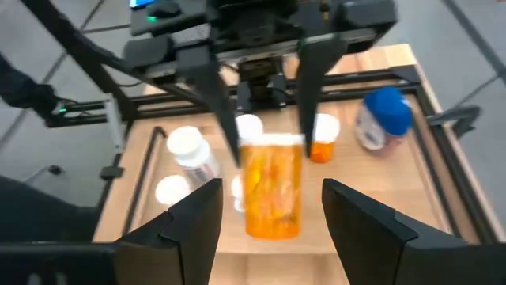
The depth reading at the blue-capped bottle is 12 inches.
